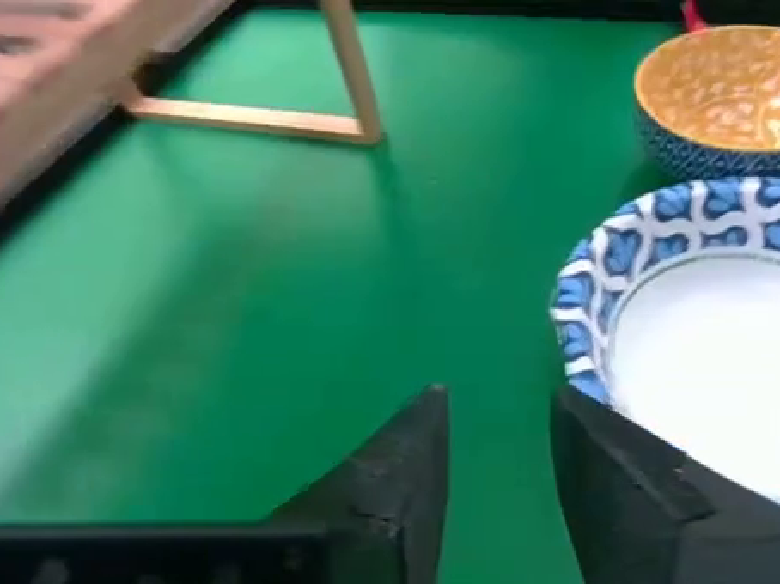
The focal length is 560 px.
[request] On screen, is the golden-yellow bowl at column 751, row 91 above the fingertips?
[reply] Yes.
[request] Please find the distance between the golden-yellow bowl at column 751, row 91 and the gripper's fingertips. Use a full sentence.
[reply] Measured from the fingertips, the golden-yellow bowl at column 751, row 91 is 34.2 centimeters away.
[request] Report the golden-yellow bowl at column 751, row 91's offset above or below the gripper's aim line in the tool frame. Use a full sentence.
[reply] The gripper's vertical error to the golden-yellow bowl at column 751, row 91, expressed in its own frame, is 6.7 centimeters up.
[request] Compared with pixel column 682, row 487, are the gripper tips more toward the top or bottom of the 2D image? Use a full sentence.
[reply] The gripper tips are nearer the top of the 2D image than pixel column 682, row 487.
